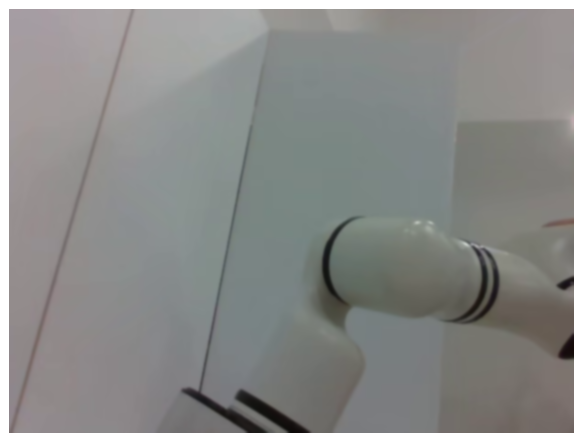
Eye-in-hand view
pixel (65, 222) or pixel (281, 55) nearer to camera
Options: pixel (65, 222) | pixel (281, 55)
pixel (65, 222)
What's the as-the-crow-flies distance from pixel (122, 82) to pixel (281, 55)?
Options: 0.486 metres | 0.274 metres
0.486 metres
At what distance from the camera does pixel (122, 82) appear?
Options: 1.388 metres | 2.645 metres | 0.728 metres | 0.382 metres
0.728 metres
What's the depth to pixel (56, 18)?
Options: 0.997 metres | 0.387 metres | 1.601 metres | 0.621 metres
0.621 metres
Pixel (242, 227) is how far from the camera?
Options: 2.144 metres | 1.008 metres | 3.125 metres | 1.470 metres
1.008 metres
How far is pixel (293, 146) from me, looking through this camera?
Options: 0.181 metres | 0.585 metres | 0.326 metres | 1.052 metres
1.052 metres
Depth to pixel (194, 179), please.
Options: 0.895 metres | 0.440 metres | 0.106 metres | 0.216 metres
0.895 metres
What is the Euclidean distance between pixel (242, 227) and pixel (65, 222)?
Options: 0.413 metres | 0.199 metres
0.413 metres
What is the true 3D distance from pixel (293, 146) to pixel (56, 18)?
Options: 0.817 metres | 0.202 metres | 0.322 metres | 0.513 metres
0.513 metres
